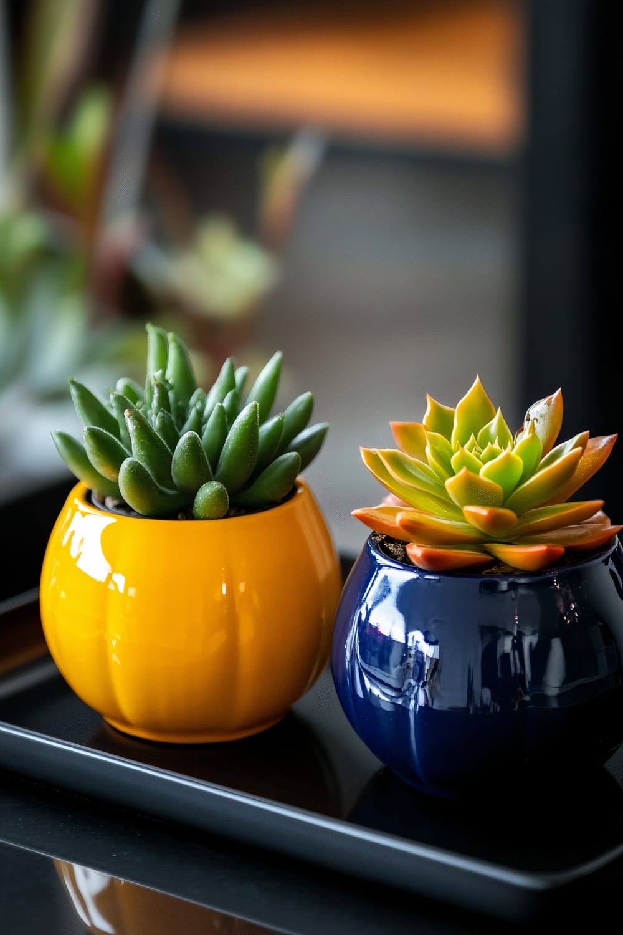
**Question:** What's your best estimate of how long the pot rim seen at (212, 523) is (cm)? Just the number.
**Answer:** 8.3

**Question:** Tell me if the yellow ceramic pot seen at (190, 614) is wider than 22 cm.
**Answer:** no

**Question:** Measure longest side of the green succulent plant seen at (190, 437). Use cm. Just the number.
**Answer:** 9.0

